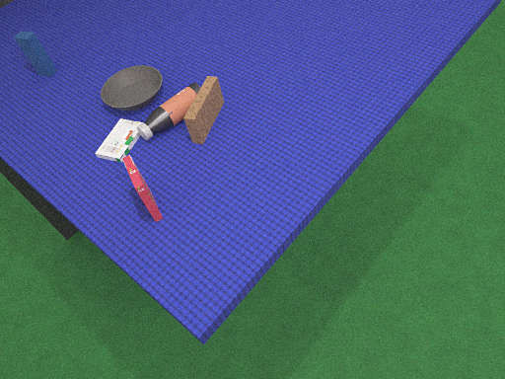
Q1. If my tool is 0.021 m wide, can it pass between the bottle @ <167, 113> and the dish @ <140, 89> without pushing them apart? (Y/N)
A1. Y.

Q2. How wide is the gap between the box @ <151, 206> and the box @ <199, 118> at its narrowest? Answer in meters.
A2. 0.117

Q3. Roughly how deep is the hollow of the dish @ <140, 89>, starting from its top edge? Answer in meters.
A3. 0.025

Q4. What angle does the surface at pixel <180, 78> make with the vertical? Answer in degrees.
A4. 90

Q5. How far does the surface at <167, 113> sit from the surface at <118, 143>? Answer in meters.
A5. 0.104

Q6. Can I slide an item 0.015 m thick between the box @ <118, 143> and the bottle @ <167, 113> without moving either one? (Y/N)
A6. N.

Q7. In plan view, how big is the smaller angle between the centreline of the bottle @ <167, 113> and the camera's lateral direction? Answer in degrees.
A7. 43

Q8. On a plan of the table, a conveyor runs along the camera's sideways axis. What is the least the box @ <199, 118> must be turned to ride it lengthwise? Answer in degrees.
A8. 72

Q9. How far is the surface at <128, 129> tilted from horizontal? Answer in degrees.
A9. 0

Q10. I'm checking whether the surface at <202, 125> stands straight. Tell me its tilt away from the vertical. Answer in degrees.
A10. 0

